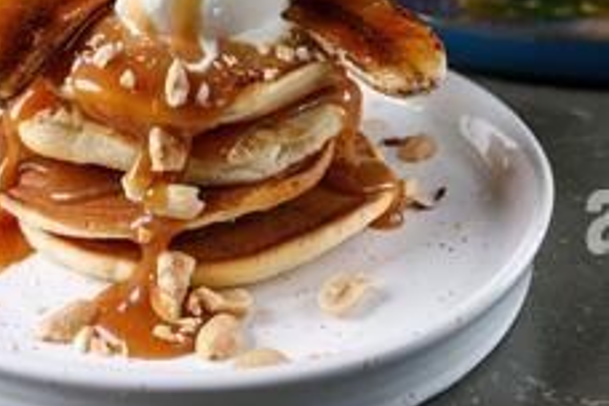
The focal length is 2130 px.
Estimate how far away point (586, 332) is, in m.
0.640
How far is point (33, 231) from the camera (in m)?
0.654
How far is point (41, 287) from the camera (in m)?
0.645
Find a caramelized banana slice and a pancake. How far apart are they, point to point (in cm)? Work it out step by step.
Caramelized banana slice: at (38, 9), depth ≈ 66.6 cm
Pancake: at (252, 231), depth ≈ 64.8 cm
Gap across the image ≈ 9.4 cm
Depth gap = 66.6 - 64.8 = 1.8 cm
Distance = sqrt(gap across the image^2 + depth gap^2) = sqrt(9.4^2 + 1.8^2) = 9.6 cm
